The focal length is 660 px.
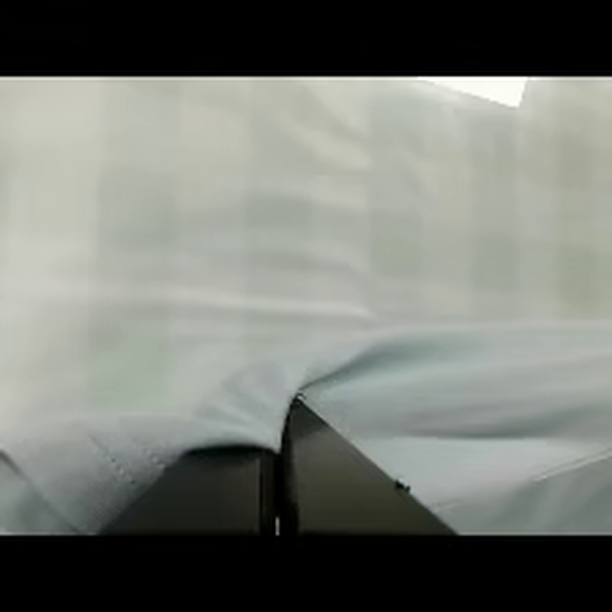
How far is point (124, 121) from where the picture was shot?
32.5 cm

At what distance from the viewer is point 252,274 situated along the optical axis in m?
0.345

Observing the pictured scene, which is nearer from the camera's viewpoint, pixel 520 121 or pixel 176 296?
pixel 176 296

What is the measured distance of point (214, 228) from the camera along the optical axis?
339 mm

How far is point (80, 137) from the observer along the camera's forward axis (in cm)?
31.5

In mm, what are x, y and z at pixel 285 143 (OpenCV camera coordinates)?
(0, -96, 364)

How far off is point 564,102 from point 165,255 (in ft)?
1.054

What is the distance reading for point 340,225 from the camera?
14.67 inches

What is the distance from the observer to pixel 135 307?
31.7 centimetres

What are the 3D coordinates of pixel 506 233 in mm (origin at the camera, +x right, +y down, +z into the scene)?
(144, -54, 428)

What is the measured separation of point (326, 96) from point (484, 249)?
13.9 centimetres

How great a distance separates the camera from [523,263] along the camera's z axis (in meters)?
0.431

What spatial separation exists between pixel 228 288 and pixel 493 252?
7.24 inches

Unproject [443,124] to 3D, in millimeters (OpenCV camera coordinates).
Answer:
(101, -122, 416)

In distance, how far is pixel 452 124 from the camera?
419 millimetres

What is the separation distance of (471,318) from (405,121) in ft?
0.418

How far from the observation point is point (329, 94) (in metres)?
0.381

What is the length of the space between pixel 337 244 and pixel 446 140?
111 millimetres

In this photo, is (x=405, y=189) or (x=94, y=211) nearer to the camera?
(x=94, y=211)

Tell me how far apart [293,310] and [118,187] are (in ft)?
0.360

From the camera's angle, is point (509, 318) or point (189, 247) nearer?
point (189, 247)
